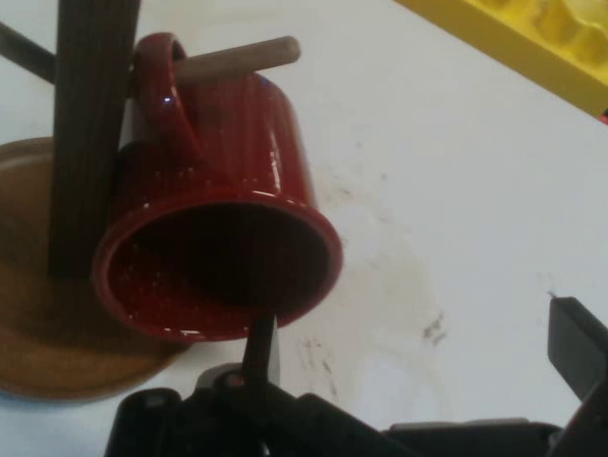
Query: distance from camera to point (362,113)? A rough figure will do.
Result: 0.48 m.
Query: how far behind the peg at pixel (239,57), depth-wise, is point (45,250)? A rough figure will do.
Result: 0.09 m.
Query: the depth at point (76,68)? A rough figure will do.
Result: 0.20 m.
Query: Distance from camera to point (114,91): does it exceed 0.09 m? Yes or no?
Result: Yes.
